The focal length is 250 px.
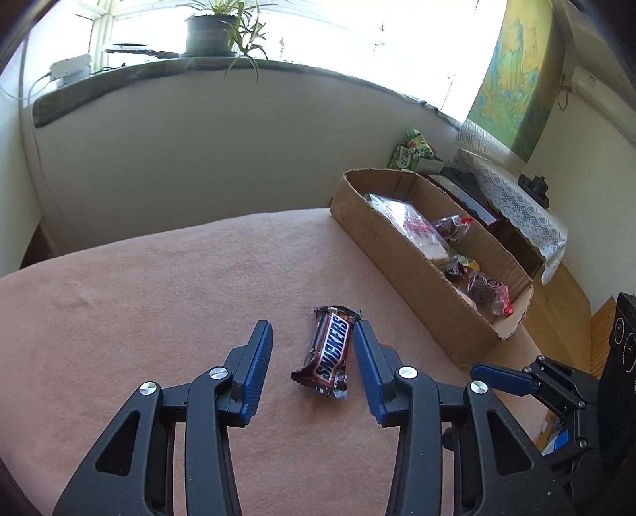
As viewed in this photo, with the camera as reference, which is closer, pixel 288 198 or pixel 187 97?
pixel 187 97

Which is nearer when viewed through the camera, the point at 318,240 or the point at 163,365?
the point at 163,365

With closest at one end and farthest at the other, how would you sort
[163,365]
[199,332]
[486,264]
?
1. [163,365]
2. [199,332]
3. [486,264]

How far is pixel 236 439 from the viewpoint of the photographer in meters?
0.127

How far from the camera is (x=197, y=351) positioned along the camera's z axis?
164 mm

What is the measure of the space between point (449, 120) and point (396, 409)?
1.139m

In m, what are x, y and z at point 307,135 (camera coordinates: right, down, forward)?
(-0.018, -0.367, 0.628)

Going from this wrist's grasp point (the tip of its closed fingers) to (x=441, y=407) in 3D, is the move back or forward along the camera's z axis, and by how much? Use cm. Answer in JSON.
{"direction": "back", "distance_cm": 7.0}

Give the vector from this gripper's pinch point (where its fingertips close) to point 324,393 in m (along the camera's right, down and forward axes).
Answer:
(0.008, 0.055, 0.022)

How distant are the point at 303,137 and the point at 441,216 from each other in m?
0.466

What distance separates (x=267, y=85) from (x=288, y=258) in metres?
0.488

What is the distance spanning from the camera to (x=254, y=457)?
0.393ft

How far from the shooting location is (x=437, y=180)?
841mm

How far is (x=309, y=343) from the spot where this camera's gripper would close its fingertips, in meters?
0.068

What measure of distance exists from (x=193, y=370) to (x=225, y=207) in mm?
596

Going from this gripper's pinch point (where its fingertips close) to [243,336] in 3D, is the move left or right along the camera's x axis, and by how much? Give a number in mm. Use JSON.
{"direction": "left", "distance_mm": 55}

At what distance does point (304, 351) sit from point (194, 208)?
1.925 ft

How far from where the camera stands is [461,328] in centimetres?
18.2

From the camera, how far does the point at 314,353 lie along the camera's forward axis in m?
0.169

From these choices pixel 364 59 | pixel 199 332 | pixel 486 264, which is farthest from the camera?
pixel 364 59

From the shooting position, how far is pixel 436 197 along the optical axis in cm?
34.1

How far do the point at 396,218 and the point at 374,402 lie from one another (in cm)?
22.4

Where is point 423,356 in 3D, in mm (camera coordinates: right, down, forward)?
(103, 87, 202)

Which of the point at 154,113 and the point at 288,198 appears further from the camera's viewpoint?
the point at 288,198

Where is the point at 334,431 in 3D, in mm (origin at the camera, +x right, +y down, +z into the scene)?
(15, 119, 144)

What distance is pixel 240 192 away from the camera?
65.9 centimetres

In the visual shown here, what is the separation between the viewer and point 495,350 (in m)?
0.217
